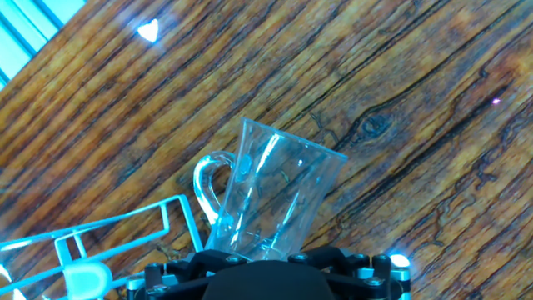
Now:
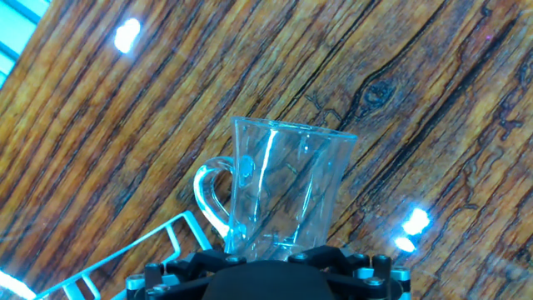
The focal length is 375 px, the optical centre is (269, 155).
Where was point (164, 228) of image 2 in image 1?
[158, 206]
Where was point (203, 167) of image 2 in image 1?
[206, 157]
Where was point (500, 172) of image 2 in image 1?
[470, 217]
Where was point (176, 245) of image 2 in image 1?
[167, 224]
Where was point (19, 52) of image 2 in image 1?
[64, 22]
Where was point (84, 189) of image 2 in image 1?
[94, 156]
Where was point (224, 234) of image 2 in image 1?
[212, 222]
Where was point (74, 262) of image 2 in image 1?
[69, 221]
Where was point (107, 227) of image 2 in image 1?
[106, 195]
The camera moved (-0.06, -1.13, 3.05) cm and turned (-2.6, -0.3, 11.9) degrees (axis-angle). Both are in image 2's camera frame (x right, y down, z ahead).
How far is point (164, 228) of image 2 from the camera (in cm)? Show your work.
In image 1: (158, 206)
Lens distortion: small
Without the rotation = (158, 206) rotated by (2.6, 0.3, -11.9) degrees = (172, 210)
Disparity in y = 210 - 228 = -18 px
Pixels from centre = 210 - 155 = 55 px
Depth = (focal length * move down - pixels from centre * move ahead) / disparity = (375 * (-1.13) - 55 * 3.05) / (-18) = (-423.75 - 167.75) / (-18) = -591.5 / (-18) = 32.9 cm
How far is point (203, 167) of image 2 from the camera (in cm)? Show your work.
In image 1: (206, 157)
Lens distortion: small
Without the rotation = (206, 157) rotated by (2.6, 0.3, -11.9) degrees = (208, 153)
Disparity in y = 153 - 167 = -14 px
Pixels from centre = 153 - 155 = -2 px
Depth = (focal length * move down - pixels from centre * move ahead) / disparity = (375 * (-1.13) - (-2) * 3.05) / (-14) = (-423.75 - (-6.1)) / (-14) = -417.65 / (-14) = 29.8 cm
